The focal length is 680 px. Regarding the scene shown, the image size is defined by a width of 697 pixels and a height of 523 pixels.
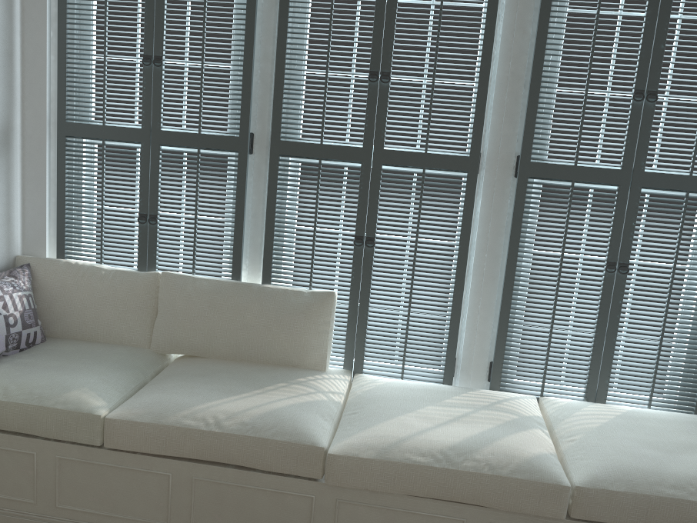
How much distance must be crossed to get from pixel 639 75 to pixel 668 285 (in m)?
0.83

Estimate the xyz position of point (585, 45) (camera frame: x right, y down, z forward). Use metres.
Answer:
(0.91, -0.83, 2.63)

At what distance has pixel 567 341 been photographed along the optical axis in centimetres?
285

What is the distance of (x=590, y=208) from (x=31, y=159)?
2406 mm

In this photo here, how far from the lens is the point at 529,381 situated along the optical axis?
2.89m

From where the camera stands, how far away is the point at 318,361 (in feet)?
9.35

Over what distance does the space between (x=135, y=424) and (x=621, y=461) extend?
1638 mm

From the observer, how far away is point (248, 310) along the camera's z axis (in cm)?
286

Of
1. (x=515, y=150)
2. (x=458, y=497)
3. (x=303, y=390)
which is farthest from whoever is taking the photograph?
(x=515, y=150)

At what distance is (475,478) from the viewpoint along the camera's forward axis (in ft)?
7.14

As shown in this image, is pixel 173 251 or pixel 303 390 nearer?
pixel 303 390

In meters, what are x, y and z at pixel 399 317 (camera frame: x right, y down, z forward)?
(0.22, 0.24, 2.92)

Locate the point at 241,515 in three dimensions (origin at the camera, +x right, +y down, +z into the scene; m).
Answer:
(-0.37, 0.87, 2.34)

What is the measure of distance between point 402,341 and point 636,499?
3.61ft

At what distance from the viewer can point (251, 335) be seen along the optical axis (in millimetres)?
2843

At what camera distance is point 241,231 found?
115 inches

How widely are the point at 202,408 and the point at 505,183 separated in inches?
58.6

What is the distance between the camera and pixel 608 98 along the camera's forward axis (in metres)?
2.73

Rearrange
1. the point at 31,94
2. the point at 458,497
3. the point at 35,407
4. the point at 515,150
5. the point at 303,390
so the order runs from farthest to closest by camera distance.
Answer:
the point at 31,94 → the point at 515,150 → the point at 303,390 → the point at 35,407 → the point at 458,497

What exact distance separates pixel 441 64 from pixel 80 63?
5.02 feet

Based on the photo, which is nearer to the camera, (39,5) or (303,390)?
(303,390)

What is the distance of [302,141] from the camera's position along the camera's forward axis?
2898 millimetres

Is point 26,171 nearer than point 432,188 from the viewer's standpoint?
No
